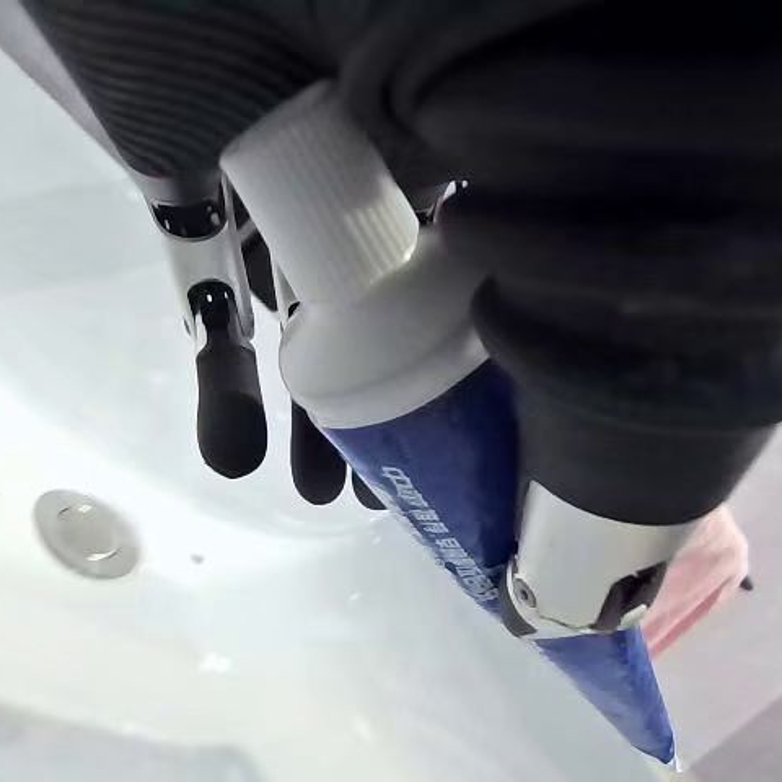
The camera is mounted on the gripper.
In this image, is the white cap narrower than 4.1 centimeters?
Answer: yes
Give me the depth of the white cap. (in cm)
Answer: roughly 6.2 centimeters
